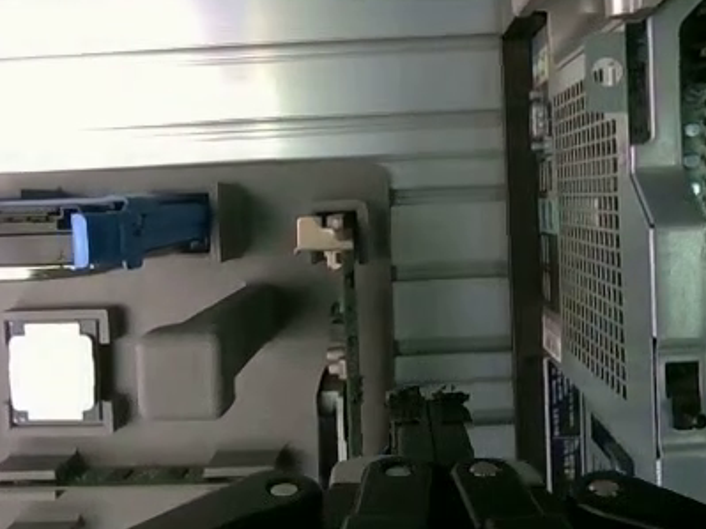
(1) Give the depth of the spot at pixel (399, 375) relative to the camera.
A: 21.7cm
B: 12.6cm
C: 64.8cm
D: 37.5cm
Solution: D
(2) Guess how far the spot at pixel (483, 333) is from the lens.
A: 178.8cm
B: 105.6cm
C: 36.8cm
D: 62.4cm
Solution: C
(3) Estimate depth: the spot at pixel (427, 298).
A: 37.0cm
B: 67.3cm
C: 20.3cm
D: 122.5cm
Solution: A
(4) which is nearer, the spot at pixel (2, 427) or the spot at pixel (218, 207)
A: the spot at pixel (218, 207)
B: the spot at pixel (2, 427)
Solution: A
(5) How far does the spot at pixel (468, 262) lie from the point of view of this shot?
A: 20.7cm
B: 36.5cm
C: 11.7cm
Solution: B
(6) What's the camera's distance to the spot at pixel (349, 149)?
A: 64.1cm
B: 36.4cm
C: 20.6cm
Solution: B
